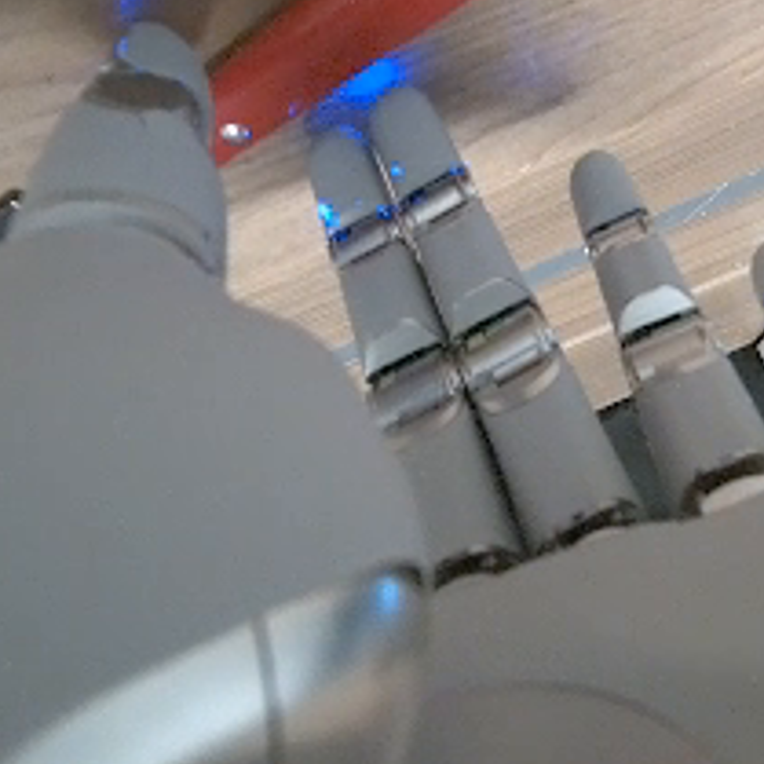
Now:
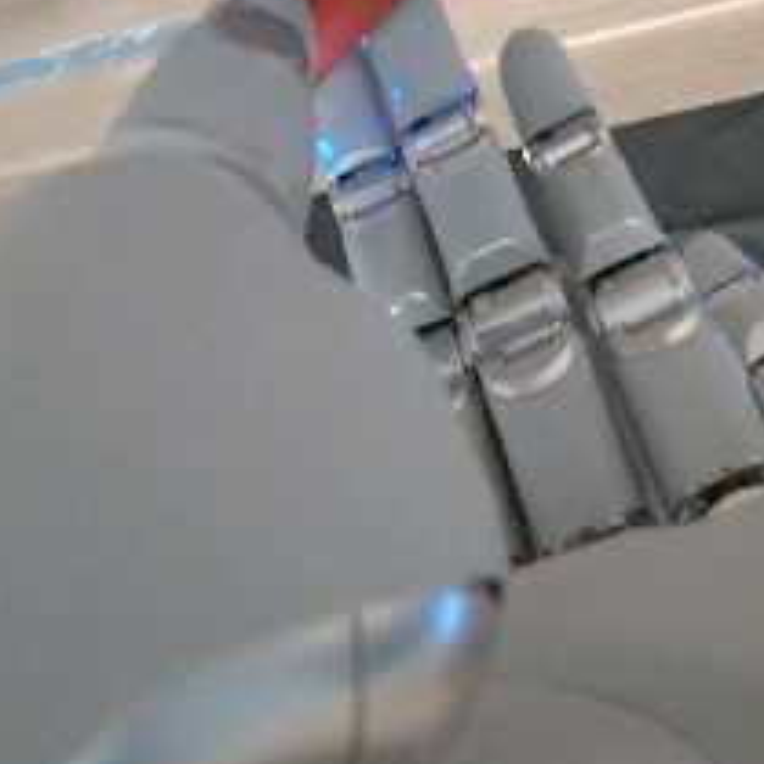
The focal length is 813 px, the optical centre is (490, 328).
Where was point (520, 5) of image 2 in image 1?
hidden
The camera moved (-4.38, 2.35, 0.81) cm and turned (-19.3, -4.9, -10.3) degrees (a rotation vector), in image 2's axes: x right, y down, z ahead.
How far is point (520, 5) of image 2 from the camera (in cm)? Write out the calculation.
Match in image 1: hidden, so can't triangulate
Depth ≈ 31.3 cm
